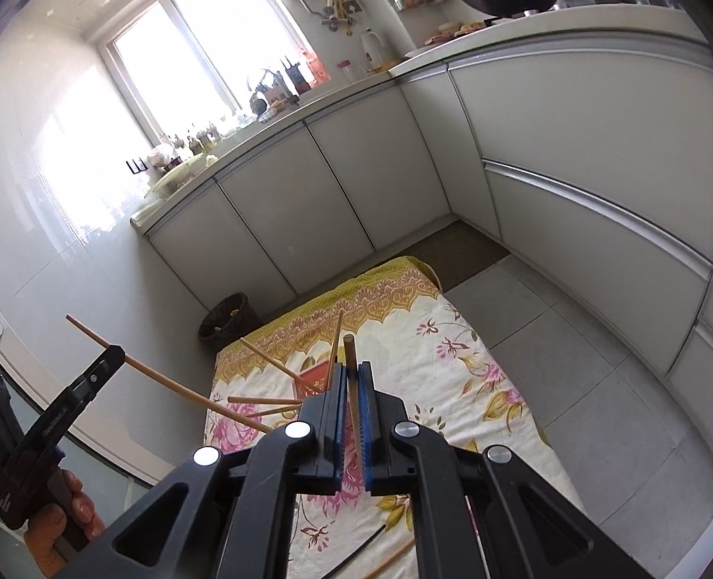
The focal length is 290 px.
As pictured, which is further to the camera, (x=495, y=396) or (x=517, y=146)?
(x=517, y=146)

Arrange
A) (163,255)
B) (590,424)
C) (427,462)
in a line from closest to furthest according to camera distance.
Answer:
(427,462) → (590,424) → (163,255)

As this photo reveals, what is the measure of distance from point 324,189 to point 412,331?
2.538ft

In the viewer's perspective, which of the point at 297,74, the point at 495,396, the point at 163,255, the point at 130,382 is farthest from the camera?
the point at 297,74

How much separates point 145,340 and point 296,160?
2.770 ft

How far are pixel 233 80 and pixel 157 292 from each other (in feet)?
4.225

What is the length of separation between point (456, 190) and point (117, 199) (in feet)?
4.686

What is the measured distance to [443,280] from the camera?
1108mm

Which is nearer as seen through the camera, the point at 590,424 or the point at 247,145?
the point at 590,424

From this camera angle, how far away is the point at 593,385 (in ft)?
1.764

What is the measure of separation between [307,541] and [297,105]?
1611 mm

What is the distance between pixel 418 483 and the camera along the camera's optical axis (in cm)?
6.0

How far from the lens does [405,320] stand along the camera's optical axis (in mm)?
585

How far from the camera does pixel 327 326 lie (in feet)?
2.240

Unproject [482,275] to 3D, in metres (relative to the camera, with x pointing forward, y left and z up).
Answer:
(1.026, -0.469, 0.053)

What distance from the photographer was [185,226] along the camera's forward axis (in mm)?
1044

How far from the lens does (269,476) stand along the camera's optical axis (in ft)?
0.191

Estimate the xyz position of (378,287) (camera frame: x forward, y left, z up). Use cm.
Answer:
(69.8, -5.1, 0.5)

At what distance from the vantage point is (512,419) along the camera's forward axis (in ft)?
1.102

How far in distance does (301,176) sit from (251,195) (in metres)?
0.208

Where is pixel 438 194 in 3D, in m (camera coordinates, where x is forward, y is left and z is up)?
(1.242, -0.367, 0.427)

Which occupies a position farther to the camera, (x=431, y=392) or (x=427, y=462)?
(x=431, y=392)

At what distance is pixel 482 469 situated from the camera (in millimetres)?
64
